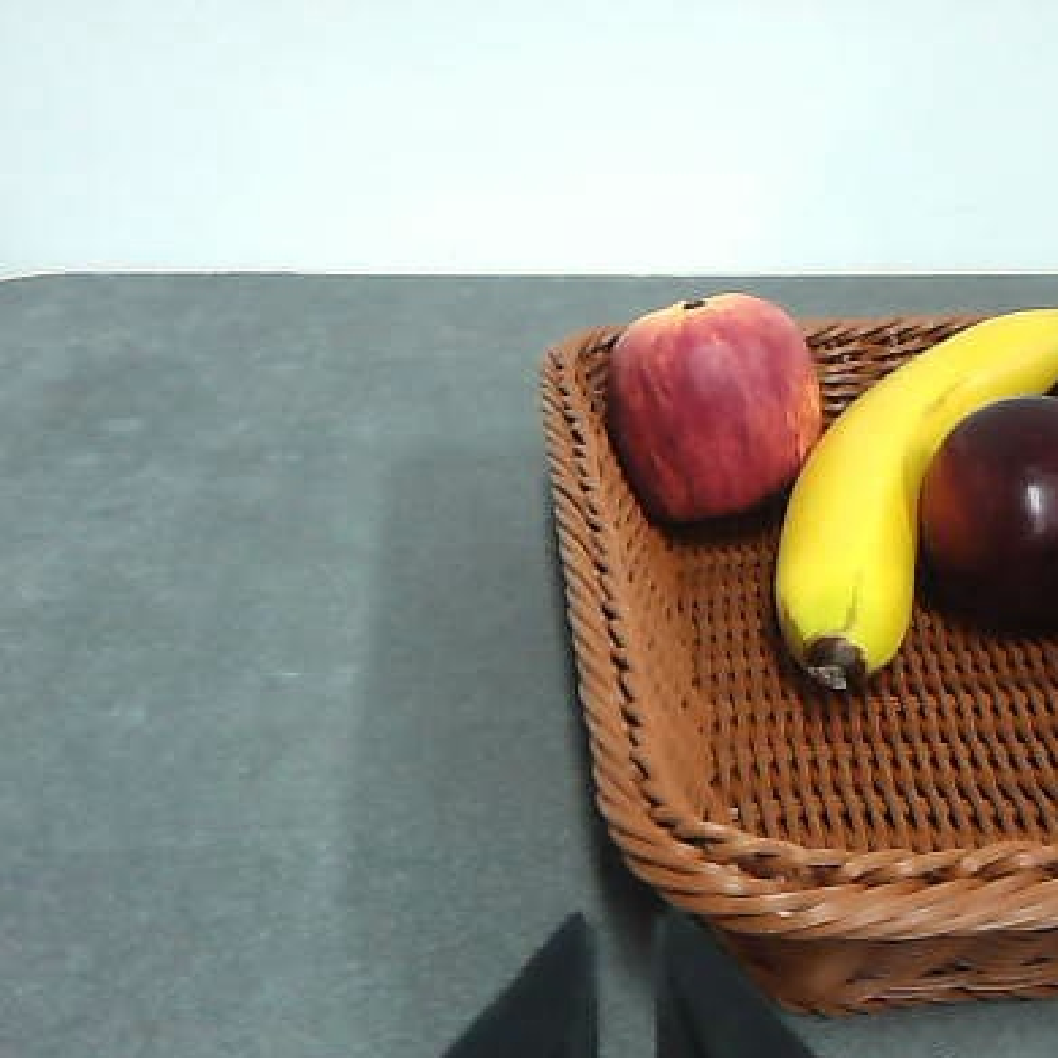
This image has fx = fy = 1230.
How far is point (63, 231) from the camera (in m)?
0.671
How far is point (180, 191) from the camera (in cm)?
66.6
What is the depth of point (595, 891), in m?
0.292
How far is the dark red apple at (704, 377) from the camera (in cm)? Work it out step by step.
Actual span: about 7.0 cm
Endpoints: (682, 301), (744, 509)
Span in the image = sqrt((744 - 682)^2 + (509 - 301)^2) = 217 px
Depth = focal length * actual span / span in the image = 1230 * 7.0 / 217 = 39.7 cm
